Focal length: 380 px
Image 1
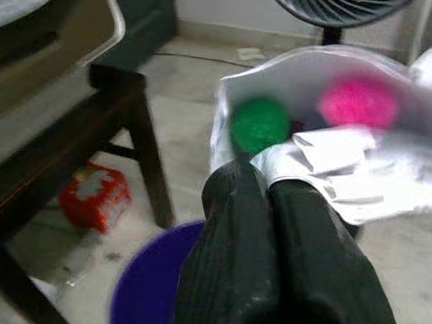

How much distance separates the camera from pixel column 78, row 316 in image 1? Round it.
Roughly 0.82 m.

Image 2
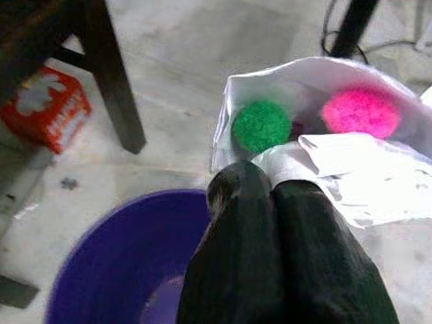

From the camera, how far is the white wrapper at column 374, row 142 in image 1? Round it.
It's roughly 0.12 m from the lens.

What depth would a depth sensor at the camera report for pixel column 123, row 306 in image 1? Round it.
Looks like 0.56 m.

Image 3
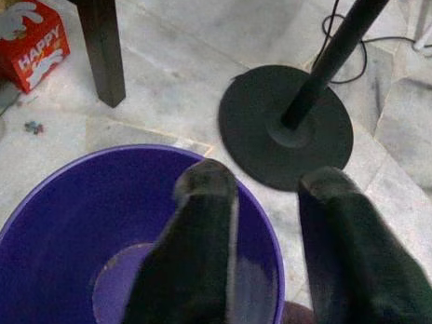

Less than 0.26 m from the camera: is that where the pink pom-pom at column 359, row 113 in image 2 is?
yes

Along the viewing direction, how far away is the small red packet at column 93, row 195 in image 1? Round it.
0.92 m from the camera.

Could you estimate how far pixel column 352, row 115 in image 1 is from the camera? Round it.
0.12 m from the camera.

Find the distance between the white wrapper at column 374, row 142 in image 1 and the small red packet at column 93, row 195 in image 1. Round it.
About 0.88 m.

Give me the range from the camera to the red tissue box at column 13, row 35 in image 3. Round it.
Close to 0.65 m.

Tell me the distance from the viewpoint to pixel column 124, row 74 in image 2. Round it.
Pixel column 124, row 74 in image 2 sits about 0.63 m away.

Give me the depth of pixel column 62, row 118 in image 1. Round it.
0.60 m from the camera.

